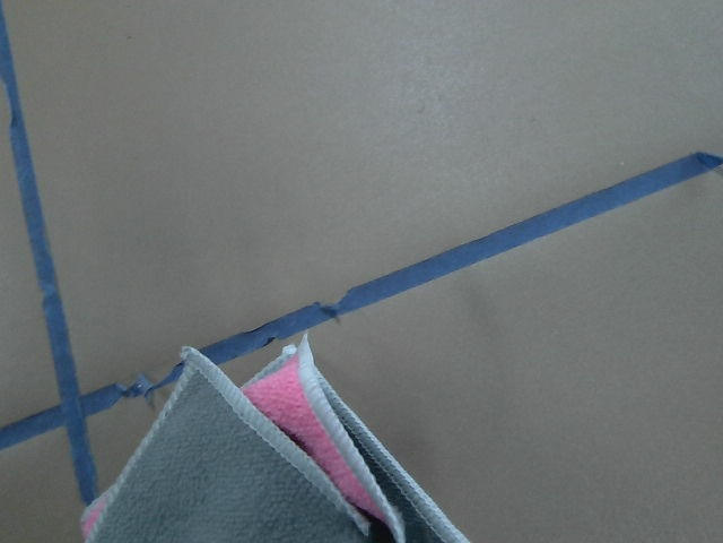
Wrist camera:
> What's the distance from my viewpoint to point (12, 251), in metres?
Looking through the camera, point (12, 251) is about 0.273 m away.
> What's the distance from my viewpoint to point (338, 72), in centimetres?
In this image, the depth of point (338, 72) is roughly 27.1 cm.
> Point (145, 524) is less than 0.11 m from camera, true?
no
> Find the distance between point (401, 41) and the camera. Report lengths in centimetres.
Point (401, 41) appears at a camera distance of 27.0 cm.
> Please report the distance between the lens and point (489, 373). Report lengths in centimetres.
From the lens, point (489, 373) is about 22.5 cm away.
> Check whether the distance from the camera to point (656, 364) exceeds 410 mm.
no
